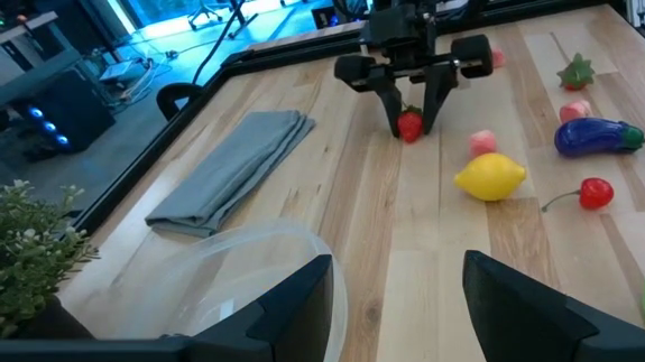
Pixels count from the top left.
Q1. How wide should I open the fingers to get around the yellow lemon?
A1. approximately 47 mm

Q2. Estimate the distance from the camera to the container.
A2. approximately 364 mm

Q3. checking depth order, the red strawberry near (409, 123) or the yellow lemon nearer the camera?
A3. the yellow lemon

